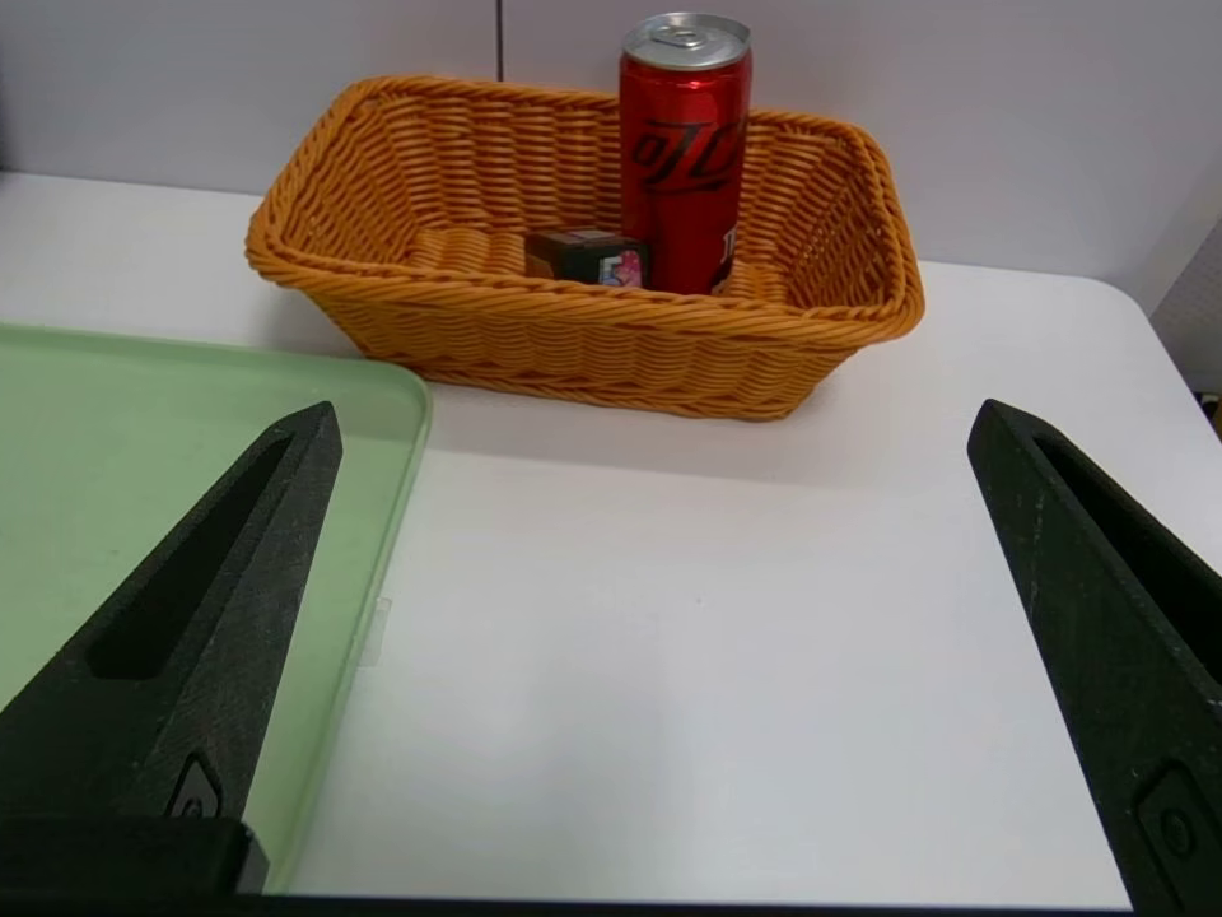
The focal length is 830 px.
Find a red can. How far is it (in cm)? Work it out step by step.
Location: (684, 61)
Opposite edges: (621, 147), (742, 158)
Span in pixels = sqrt((742 - 621)**2 + (158 - 147)**2) = 121 px
Actual span ~ 5.2 cm
Distance = focal length * actual span / span in pixels = 830 * 5.2 / 121 = 35.7 cm
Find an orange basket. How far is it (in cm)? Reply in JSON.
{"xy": [441, 167], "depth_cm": 48.5}
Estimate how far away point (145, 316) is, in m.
0.45
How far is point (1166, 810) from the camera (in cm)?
8.0
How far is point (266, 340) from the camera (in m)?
0.44
